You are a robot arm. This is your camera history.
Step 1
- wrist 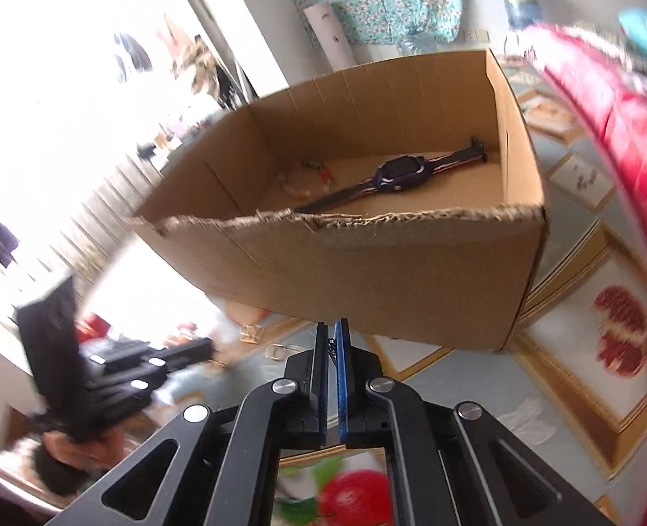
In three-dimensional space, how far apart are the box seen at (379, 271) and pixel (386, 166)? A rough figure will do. ~191 mm
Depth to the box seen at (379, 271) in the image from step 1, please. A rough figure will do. ~126 mm
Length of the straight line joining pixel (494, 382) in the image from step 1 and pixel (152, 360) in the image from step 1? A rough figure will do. ~252 mm
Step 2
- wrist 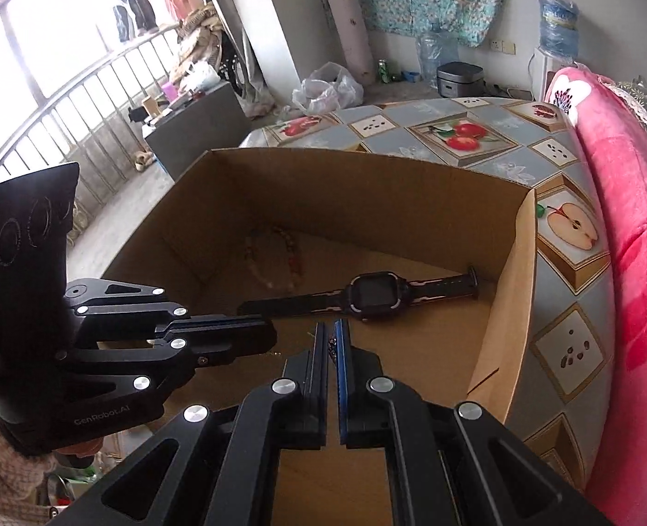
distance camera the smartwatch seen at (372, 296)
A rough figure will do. ~236 mm
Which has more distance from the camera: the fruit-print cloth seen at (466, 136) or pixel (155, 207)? the fruit-print cloth seen at (466, 136)
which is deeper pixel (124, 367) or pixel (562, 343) pixel (562, 343)
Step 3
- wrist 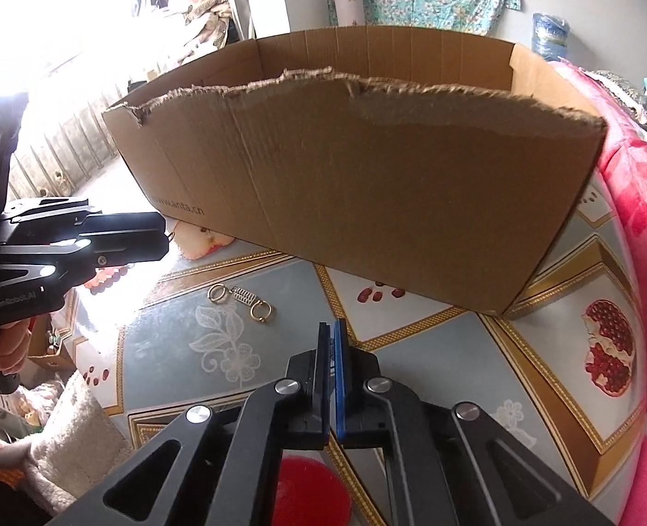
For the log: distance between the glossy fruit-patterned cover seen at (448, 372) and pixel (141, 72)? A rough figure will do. ~2814 mm
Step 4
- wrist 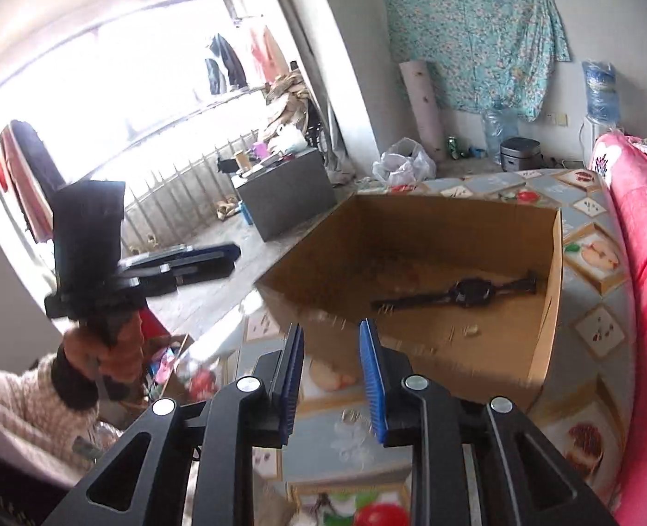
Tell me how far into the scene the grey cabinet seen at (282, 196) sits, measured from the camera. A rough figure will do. ~1684 mm
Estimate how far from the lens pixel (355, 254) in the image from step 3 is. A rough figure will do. ~148 mm
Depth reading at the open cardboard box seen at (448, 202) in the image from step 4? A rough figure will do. ~334 mm
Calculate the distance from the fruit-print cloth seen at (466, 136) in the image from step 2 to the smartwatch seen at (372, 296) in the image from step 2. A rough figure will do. ~305 mm
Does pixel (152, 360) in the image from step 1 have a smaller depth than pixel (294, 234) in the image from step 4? yes
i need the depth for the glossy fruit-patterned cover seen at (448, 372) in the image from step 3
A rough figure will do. ~120 mm
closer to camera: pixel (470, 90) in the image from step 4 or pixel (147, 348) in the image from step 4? pixel (147, 348) in the image from step 4
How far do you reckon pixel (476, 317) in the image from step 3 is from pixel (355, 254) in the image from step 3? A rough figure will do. ~74 mm
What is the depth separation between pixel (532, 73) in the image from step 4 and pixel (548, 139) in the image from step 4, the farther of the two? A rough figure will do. ~225 mm
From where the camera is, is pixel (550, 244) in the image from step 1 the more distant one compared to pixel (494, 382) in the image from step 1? yes
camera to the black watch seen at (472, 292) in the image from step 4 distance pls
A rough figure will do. ~322 mm
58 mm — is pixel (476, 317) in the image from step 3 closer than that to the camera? no
